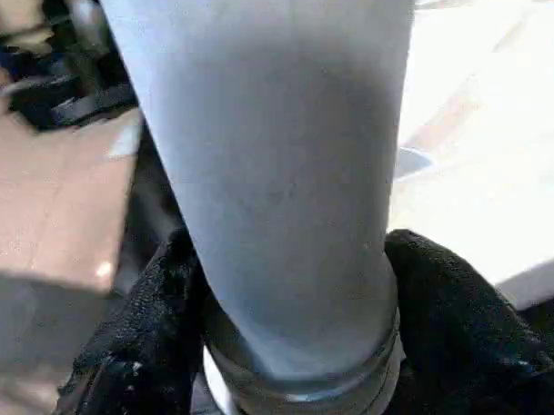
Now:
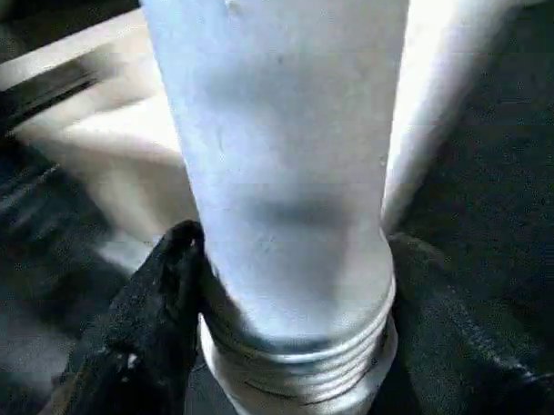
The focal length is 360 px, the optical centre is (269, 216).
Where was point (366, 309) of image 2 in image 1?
moved
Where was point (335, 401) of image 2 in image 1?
out of view
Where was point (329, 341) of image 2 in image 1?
moved
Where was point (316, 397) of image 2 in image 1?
out of view
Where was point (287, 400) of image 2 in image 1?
out of view
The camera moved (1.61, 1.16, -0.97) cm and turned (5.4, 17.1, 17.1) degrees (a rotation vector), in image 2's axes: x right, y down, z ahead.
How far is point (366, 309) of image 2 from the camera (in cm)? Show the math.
Match in image 1: it moved, so can't triangulate
Estimated depth: about 8.3 cm
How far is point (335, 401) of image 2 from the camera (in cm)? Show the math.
Match in image 1: out of view, so can't triangulate
Estimated depth: about 9.0 cm
